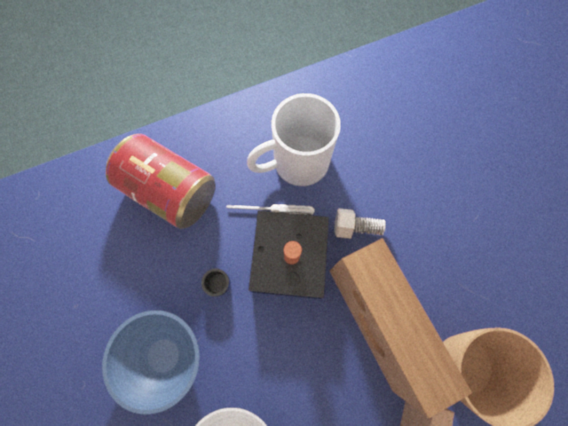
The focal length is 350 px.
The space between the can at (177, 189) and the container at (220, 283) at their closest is 5.9cm.
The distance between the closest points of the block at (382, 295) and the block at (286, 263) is 0.9cm.
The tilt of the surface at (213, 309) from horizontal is 0 deg.
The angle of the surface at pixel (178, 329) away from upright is 34 deg.
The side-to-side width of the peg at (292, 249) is 1.7cm.
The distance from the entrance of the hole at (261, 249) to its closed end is 0.7cm.
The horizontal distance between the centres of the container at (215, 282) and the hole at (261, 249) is 6.4cm.
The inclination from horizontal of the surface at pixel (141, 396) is 56 deg.
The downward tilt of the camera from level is 75 deg.
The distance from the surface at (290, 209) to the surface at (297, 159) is 8.1cm.
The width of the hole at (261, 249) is 0.8cm.
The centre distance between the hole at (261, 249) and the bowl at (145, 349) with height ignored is 16.4cm.
